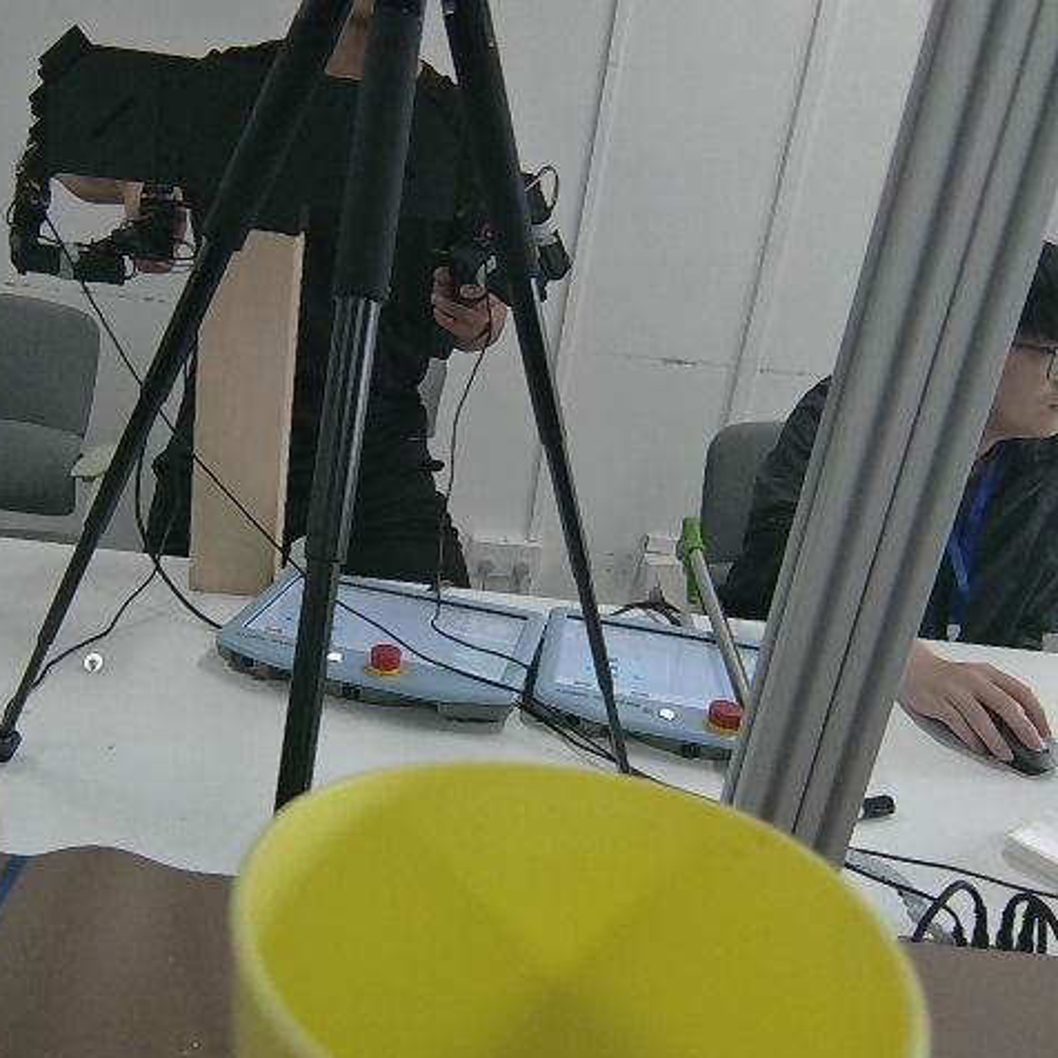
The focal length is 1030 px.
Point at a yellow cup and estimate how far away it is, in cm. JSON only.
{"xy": [452, 912], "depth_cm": 14.7}
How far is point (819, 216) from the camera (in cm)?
231.8
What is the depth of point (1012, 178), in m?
0.417
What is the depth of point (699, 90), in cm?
223.4
